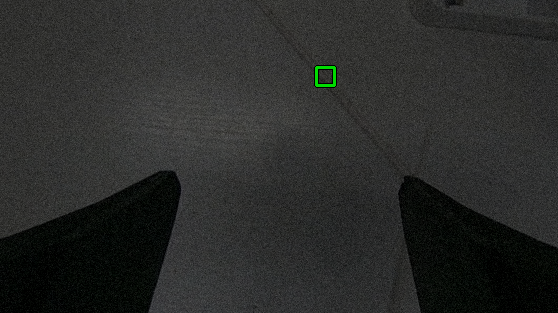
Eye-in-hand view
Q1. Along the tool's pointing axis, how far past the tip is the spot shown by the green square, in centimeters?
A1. 17.5 cm

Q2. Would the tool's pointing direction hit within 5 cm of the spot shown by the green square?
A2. no

